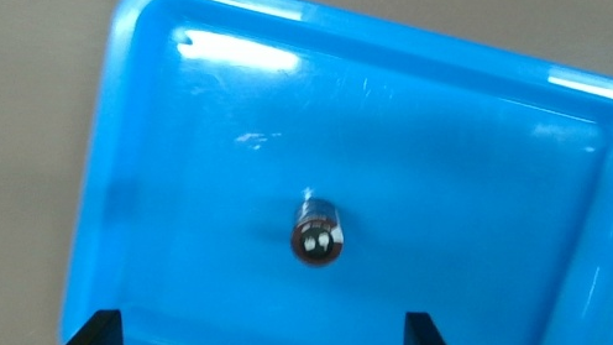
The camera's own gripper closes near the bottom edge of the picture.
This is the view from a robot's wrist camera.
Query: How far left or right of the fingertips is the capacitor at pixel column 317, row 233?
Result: Probably 24mm to the right.
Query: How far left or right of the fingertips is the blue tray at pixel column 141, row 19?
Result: Probably 76mm to the left.
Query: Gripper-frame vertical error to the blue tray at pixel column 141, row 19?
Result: Go 131mm up.
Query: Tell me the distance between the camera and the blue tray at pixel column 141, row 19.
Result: Roughly 270mm from the viewpoint.
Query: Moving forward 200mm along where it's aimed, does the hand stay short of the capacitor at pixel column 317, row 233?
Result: No
